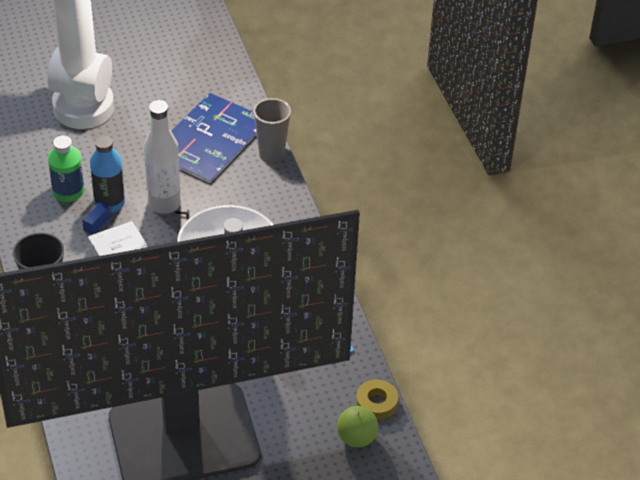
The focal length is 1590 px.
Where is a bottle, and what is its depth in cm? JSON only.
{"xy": [161, 162], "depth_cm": 276.8}
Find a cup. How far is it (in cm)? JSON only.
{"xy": [271, 128], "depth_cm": 288.2}
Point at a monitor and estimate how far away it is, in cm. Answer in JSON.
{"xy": [178, 338], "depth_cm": 233.9}
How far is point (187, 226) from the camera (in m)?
2.783
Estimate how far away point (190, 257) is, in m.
2.220
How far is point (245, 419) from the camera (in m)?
2.538
